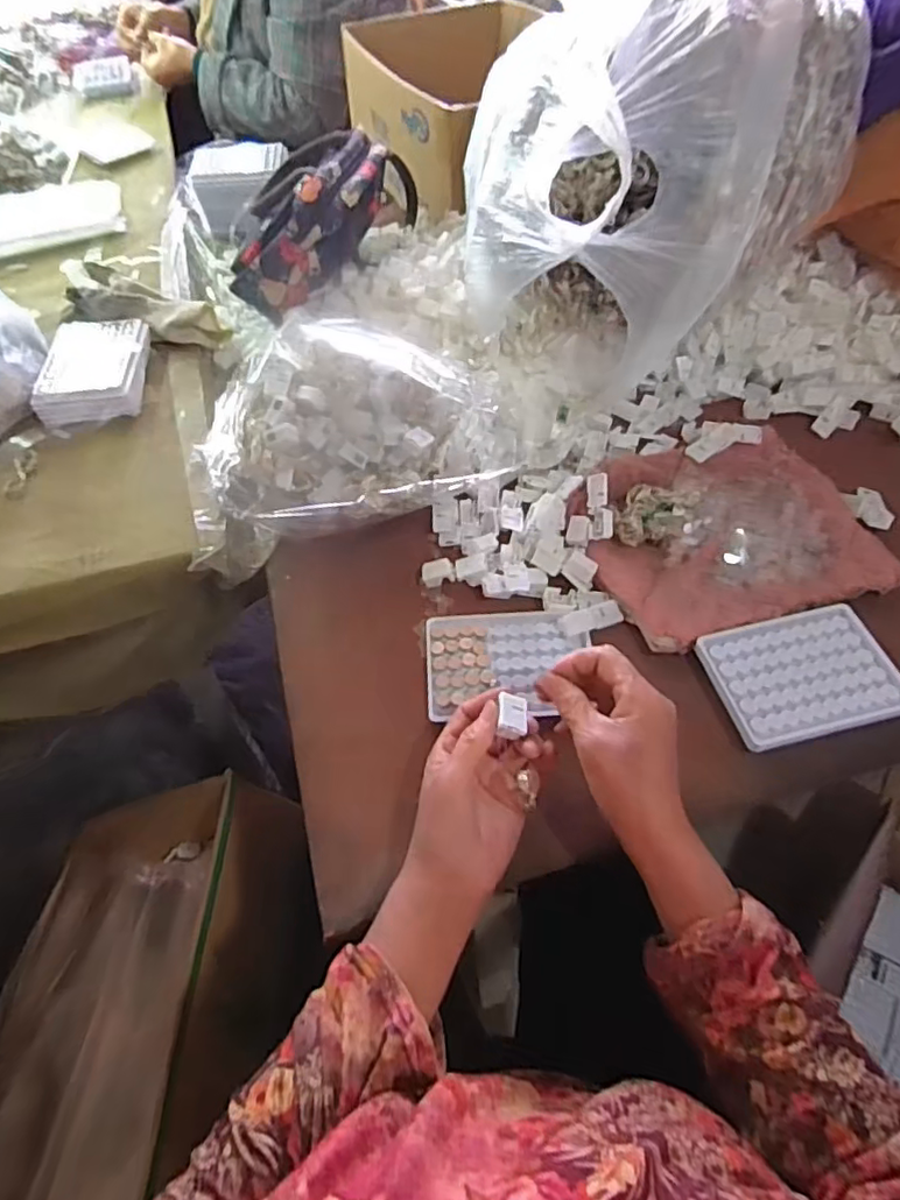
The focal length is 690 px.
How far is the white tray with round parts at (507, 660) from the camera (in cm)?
54.0
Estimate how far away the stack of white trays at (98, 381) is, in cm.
70.5
